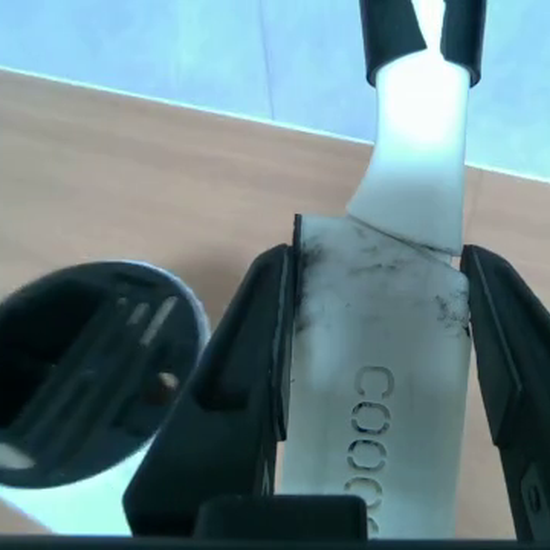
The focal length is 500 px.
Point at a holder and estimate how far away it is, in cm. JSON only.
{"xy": [64, 388], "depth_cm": 29.2}
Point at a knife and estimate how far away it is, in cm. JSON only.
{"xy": [382, 352], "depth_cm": 13.6}
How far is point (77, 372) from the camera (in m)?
0.300
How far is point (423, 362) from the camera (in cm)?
13.6
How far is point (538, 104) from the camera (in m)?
0.600
